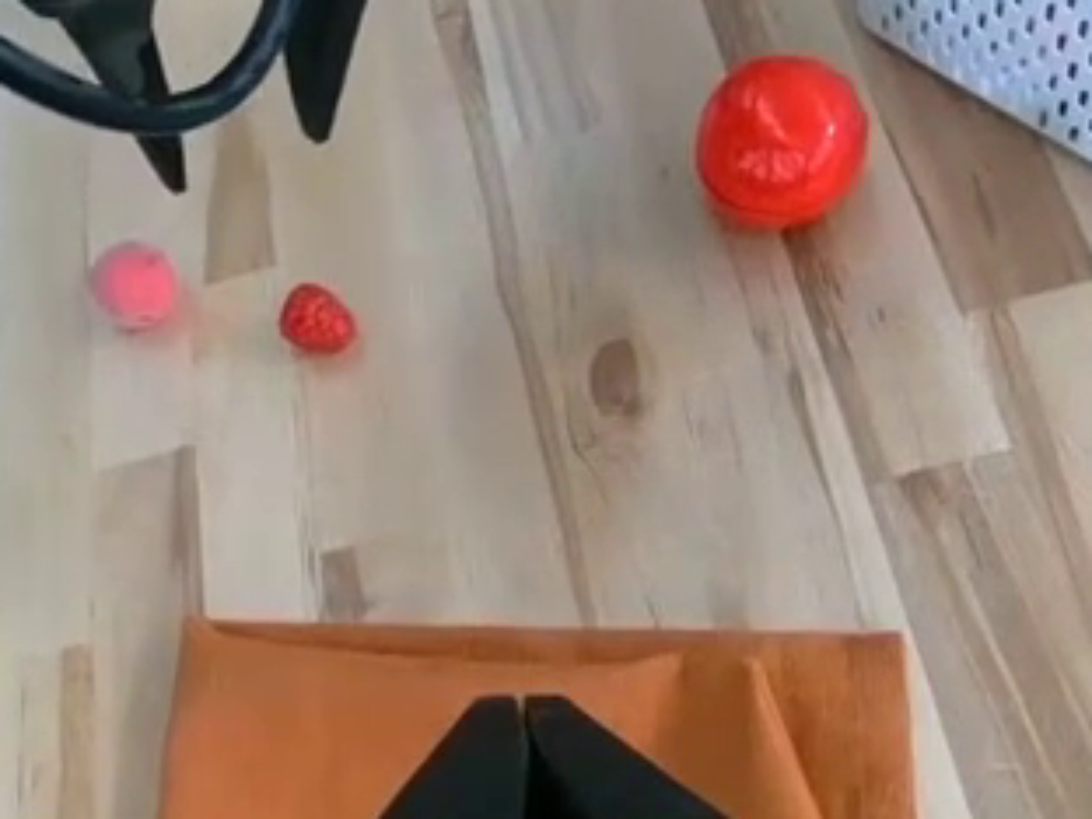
1. Wider than 7 centimetres? I mean the red tomato-like ball located at column 789, row 124. (yes/no)
no
